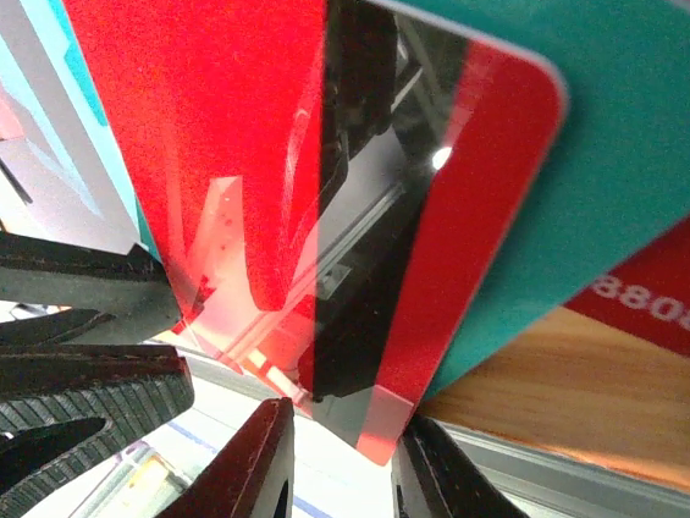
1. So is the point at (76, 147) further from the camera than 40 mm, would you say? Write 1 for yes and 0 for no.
1
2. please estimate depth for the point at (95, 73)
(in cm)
Depth: 6.0 cm.
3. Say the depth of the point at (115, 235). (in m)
It's roughly 0.108 m from the lens.
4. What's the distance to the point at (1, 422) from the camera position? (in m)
It's about 0.073 m away.
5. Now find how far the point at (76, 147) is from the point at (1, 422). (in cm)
Around 4.6 cm.
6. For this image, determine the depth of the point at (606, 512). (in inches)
Around 3.5 in.
